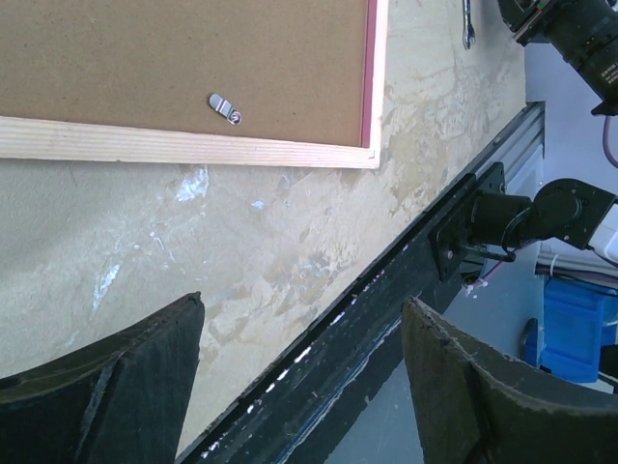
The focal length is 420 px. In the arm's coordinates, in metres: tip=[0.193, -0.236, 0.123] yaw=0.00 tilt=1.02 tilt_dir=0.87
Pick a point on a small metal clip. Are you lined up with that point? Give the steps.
Small metal clip: at (220, 105)
Where the gripper would land, going straight down: (159, 261)
Error right in the picture ≈ 0.030 m
Error up in the picture ≈ 0.083 m
Picture right, in the arm's axes = (cos(yaw), sin(yaw)) = (cos(0.00), sin(0.00)) = (1.000, 0.000)
Picture up, in the arm's axes = (-sin(yaw), cos(yaw)) = (0.000, 1.000)
Move = error right * picture right + error up * picture up = 0.030 * (1.000, 0.000) + 0.083 * (0.000, 1.000) = (0.030, 0.083) m
Goal = tip + move = (0.193, -0.236) + (0.030, 0.083) = (0.223, -0.153) m
Length of the move = sqrt(0.030^2 + 0.083^2) = 0.088 m
Lined up (within 0.02 m)? 0.088 >= 0.02, so no
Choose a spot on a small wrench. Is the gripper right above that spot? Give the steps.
Small wrench: at (467, 39)
Where the gripper would land, going straight down: (159, 261)
Error right in the picture ≈ 0.351 m
Error up in the picture ≈ 0.197 m
Picture right, in the arm's axes = (cos(yaw), sin(yaw)) = (cos(0.00), sin(0.00)) = (1.000, 0.000)
Picture up, in the arm's axes = (-sin(yaw), cos(yaw)) = (0.000, 1.000)
Move = error right * picture right + error up * picture up = 0.351 * (1.000, 0.000) + 0.197 * (0.000, 1.000) = (0.351, 0.197) m
Goal = tip + move = (0.193, -0.236) + (0.351, 0.197) = (0.544, -0.039) m
Length of the move = sqrt(0.351^2 + 0.197^2) = 0.403 m
Lined up (within 0.02 m)? 0.403 >= 0.02, so no
